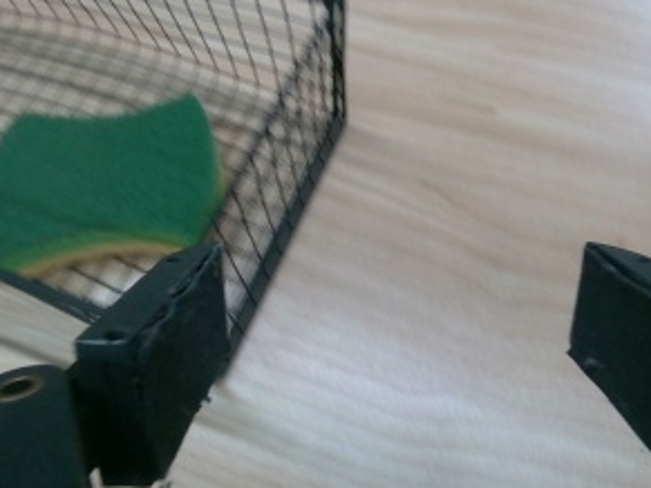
(1) Is point (591, 464) or is point (439, 66) the farther one from the camera?
Solution: point (439, 66)
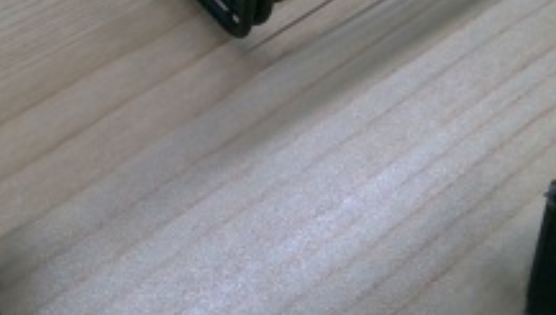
(2) Is point (408, 65) or is point (196, 262) the farther one from the camera?
Solution: point (408, 65)
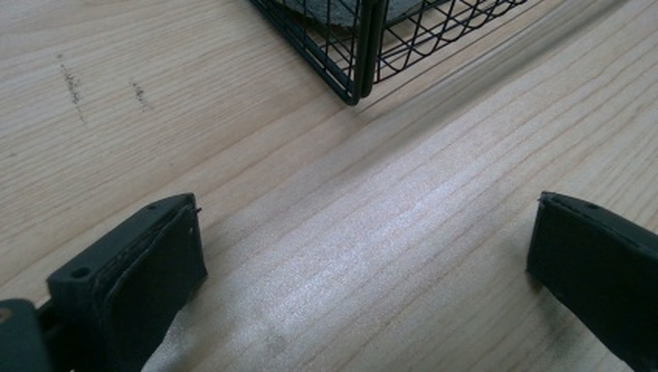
(3) Is point (503, 186) or is point (185, 220) the farther one from the camera?
Solution: point (503, 186)
